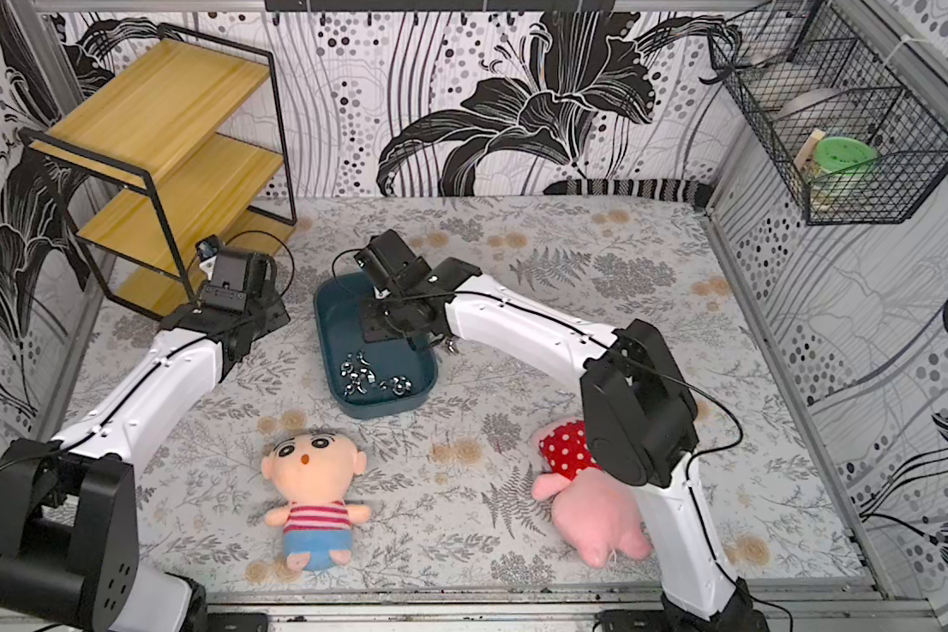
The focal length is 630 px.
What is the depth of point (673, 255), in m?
1.148
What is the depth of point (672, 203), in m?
1.236
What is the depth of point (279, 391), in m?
0.976
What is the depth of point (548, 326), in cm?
60.3
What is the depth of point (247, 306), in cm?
68.2
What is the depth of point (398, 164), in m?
1.219
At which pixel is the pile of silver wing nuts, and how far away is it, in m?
(357, 377), 0.979 m
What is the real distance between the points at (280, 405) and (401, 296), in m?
0.324
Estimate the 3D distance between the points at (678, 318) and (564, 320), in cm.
56.3
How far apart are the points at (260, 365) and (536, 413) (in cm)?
43.9
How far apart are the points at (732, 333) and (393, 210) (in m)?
0.630
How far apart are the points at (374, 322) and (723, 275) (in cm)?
68.0
